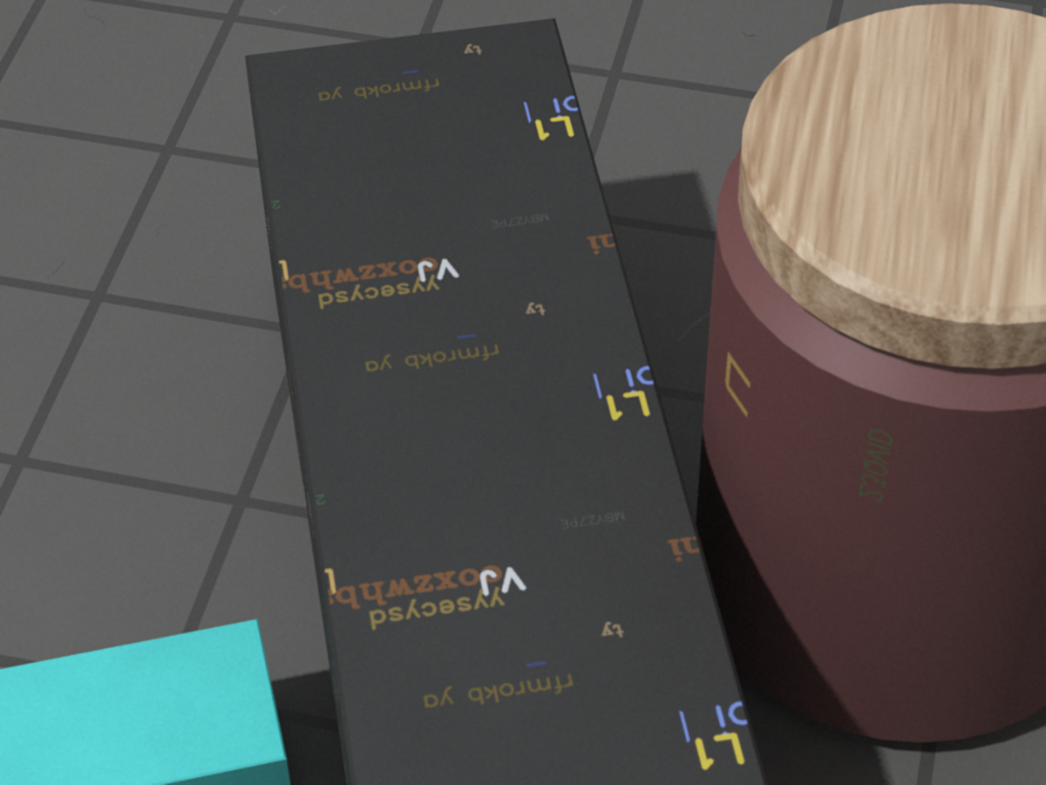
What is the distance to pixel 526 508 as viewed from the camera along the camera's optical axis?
0.454 metres

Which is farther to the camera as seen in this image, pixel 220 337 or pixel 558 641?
pixel 220 337

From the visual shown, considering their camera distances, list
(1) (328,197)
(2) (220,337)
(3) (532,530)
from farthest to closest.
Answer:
(2) (220,337)
(1) (328,197)
(3) (532,530)

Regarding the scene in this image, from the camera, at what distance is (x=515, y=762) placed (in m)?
0.417

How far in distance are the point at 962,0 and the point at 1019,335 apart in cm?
26.7

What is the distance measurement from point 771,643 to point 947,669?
36 mm

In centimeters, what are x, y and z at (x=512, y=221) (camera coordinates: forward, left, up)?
(50.3, 0.2, 3.5)

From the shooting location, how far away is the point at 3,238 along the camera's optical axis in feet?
1.971

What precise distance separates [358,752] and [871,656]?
4.41 inches

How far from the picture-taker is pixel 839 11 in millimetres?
654

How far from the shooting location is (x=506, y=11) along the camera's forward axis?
25.79 inches

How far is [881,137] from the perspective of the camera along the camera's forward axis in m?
0.434

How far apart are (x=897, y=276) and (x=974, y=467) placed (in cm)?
4.1

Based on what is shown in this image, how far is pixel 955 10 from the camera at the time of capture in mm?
456

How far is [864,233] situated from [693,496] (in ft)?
0.454

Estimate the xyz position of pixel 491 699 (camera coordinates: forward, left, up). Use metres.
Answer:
(0.426, 0.006, -0.053)

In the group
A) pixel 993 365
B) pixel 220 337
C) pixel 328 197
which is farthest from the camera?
pixel 220 337

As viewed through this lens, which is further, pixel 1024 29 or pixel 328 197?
pixel 328 197

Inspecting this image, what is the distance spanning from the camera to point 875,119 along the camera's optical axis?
0.437 metres

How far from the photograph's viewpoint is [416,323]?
48.5 centimetres

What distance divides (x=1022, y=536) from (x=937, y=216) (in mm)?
65

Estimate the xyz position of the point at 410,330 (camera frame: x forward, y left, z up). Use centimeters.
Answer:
(48.3, 2.2, 1.2)
